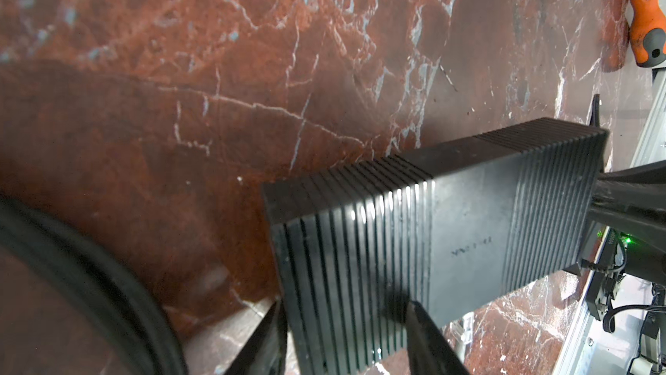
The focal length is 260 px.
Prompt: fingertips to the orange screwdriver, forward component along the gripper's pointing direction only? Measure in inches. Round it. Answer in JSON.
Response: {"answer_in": 11}

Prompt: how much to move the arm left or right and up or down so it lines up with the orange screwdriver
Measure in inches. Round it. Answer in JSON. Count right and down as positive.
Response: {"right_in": 14, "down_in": -3}

